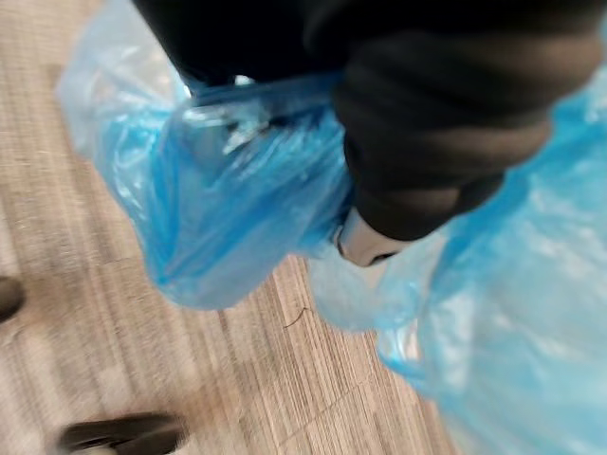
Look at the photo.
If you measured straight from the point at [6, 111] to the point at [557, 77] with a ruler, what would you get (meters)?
0.663 m
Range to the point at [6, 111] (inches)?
17.1 in
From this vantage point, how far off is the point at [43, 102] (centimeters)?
46.4 cm
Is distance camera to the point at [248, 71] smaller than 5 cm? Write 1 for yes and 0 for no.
0
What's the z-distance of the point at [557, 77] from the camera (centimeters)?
4.1 cm
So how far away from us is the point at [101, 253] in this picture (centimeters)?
48.9 cm
